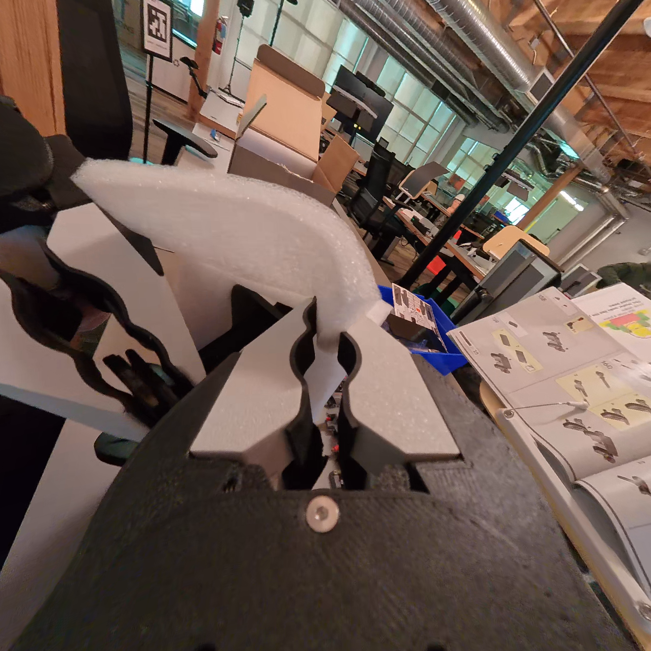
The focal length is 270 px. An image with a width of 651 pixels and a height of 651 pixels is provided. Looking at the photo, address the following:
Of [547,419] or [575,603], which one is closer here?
[575,603]

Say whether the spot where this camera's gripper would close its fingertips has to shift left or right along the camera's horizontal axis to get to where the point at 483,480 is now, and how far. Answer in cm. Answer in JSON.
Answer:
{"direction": "right", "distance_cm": 3.3}

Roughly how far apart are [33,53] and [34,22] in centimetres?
3.1

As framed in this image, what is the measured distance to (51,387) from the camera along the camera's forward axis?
9.7 cm

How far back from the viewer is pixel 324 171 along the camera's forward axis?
41.7 centimetres

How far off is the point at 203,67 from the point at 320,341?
5.232 meters

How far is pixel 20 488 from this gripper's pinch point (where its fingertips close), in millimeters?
351

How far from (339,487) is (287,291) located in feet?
1.095

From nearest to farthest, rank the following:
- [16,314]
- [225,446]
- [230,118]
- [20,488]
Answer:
[225,446] < [16,314] < [20,488] < [230,118]

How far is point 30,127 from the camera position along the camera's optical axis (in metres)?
0.111

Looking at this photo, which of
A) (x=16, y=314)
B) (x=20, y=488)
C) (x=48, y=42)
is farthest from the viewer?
(x=48, y=42)

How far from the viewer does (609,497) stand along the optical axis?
278 mm

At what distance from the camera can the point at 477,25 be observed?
3.519m

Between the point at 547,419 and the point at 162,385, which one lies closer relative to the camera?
the point at 162,385

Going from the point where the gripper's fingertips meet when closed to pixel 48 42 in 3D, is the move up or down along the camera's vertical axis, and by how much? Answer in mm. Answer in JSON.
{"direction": "up", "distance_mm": 356}

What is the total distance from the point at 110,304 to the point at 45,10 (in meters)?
0.500

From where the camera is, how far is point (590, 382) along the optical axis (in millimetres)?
376

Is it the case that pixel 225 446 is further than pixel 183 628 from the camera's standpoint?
Yes

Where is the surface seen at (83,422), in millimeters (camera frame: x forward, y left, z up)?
(104, 92, -37)

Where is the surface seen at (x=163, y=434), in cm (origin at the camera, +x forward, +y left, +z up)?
(6.7, 4.0, -2.7)

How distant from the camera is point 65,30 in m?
0.795

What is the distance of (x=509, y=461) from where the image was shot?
6.2cm

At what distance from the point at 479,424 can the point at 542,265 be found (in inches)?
31.18

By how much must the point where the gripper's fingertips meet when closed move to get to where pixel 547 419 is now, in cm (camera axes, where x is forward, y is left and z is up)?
(20.9, -29.3, -14.0)

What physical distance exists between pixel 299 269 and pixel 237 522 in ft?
0.286

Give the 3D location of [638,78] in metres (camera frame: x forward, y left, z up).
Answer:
(3.552, -4.068, 3.212)

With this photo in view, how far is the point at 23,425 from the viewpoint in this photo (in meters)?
0.289
